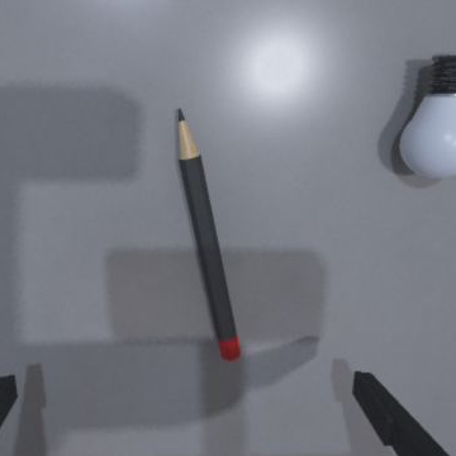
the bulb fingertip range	11.0 centimetres
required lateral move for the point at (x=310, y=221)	Right
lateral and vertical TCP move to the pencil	0.8 centimetres right, 4.2 centimetres up
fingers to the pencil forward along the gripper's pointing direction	1.6 centimetres
